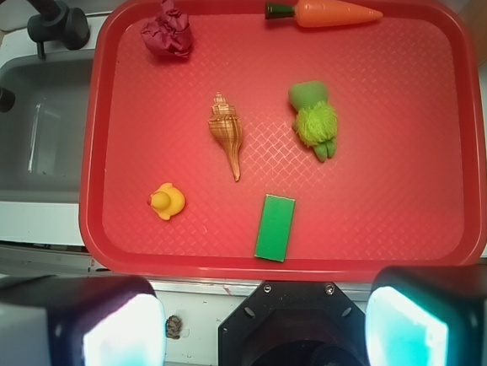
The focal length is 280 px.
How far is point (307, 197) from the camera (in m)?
0.287
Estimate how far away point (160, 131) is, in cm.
30.0
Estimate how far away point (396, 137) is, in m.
0.289
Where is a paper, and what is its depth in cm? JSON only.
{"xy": [167, 33], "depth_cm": 27.8}
